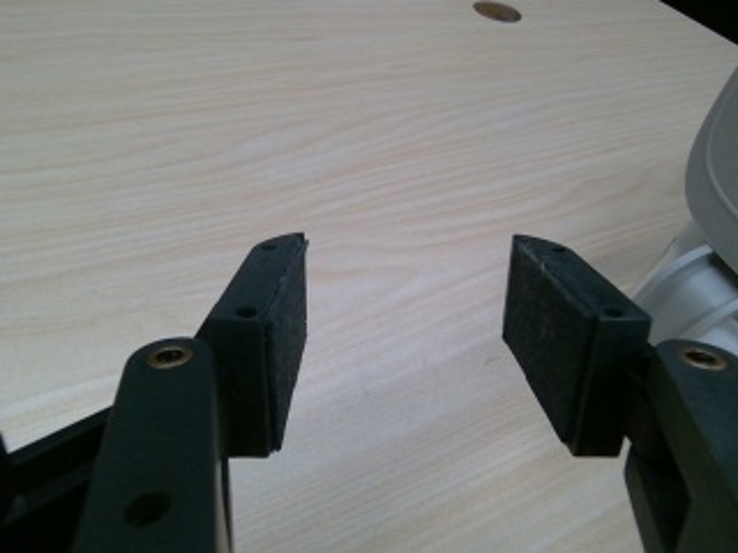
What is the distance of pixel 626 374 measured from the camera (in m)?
0.080

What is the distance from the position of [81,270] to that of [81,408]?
69mm

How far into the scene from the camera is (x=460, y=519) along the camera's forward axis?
18.0 cm

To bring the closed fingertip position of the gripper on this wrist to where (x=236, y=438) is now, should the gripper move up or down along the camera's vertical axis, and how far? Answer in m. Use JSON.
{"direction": "down", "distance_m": 0.032}

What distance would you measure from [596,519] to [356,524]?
9.1 centimetres

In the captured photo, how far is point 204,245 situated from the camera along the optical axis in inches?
9.72

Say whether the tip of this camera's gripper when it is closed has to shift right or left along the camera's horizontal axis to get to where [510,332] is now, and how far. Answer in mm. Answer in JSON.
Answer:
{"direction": "right", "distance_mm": 29}

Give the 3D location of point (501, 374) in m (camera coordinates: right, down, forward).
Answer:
(0.059, 0.044, 0.222)

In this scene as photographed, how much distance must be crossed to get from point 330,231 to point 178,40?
0.221 meters

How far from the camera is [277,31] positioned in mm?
402

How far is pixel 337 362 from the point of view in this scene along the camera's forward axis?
0.215 m

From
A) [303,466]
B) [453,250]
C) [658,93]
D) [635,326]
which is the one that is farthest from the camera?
[658,93]

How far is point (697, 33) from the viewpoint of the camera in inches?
21.39

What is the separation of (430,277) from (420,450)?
90mm

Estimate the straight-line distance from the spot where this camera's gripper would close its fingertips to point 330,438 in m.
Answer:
0.110

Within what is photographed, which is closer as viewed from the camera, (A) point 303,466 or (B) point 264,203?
(A) point 303,466

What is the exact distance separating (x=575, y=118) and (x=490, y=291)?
0.670ft

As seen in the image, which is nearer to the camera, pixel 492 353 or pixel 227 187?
pixel 492 353

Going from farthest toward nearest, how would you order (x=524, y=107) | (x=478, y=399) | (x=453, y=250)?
(x=524, y=107) > (x=453, y=250) > (x=478, y=399)

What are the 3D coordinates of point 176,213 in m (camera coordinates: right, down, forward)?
(-0.099, -0.033, 0.258)

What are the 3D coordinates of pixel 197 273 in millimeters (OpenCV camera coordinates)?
(-80, -2, 235)

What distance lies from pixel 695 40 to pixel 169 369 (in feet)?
2.136

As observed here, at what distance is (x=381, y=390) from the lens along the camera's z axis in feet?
0.686

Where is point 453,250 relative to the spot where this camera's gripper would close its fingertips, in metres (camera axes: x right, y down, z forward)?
(0.039, -0.010, 0.161)

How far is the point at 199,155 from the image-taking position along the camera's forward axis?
0.290 metres

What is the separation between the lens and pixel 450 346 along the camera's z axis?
0.228 metres

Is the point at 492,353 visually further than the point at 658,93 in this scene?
No
